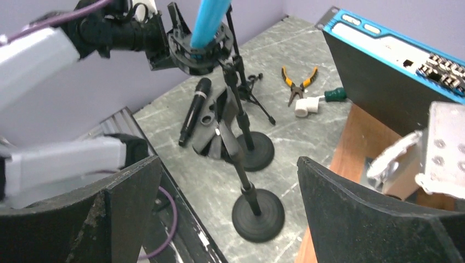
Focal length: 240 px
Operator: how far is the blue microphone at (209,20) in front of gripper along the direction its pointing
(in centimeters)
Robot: 23.3 cm.
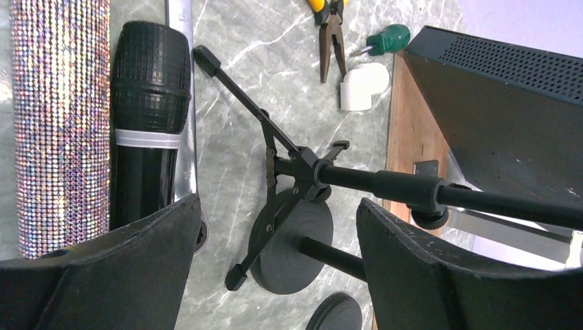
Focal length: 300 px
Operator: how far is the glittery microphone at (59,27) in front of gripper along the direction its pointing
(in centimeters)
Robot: 5.3 cm.
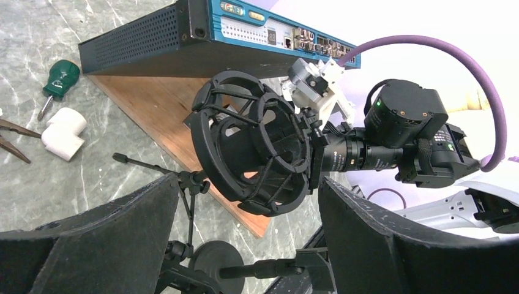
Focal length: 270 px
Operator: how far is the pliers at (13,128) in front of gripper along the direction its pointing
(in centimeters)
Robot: 14.4 cm.
